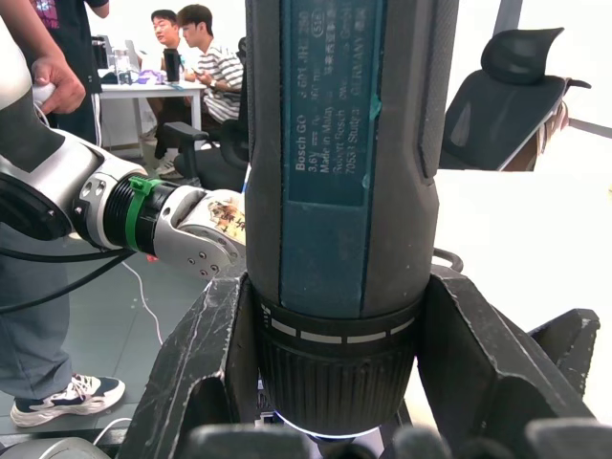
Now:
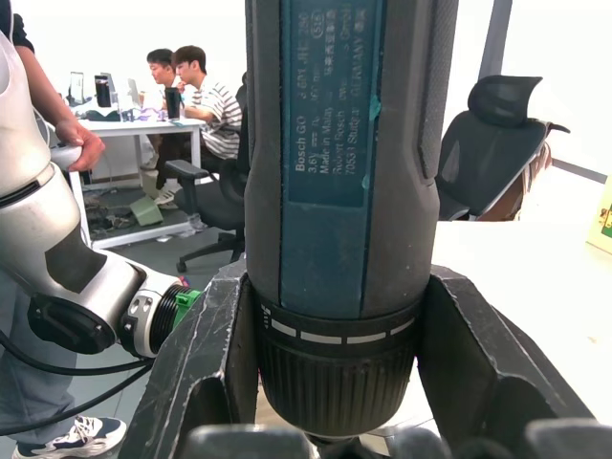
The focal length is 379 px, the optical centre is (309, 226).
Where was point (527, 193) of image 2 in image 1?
[541, 155]
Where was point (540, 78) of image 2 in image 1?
[561, 29]
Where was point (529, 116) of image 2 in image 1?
[546, 73]
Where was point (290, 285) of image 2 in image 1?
on the gripper
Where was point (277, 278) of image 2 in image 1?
on the gripper
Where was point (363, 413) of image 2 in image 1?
on the gripper
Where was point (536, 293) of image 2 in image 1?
[557, 236]
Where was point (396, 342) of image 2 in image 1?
on the gripper
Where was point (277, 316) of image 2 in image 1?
on the gripper
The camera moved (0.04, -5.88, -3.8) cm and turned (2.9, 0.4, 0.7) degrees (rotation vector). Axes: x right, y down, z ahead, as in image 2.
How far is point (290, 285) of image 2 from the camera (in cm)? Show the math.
Match in image 1: it moves with the camera, so can't triangulate
Depth ≈ 7.0 cm
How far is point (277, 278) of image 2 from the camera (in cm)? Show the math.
Match in image 1: it moves with the camera, so can't triangulate
Depth ≈ 7.0 cm
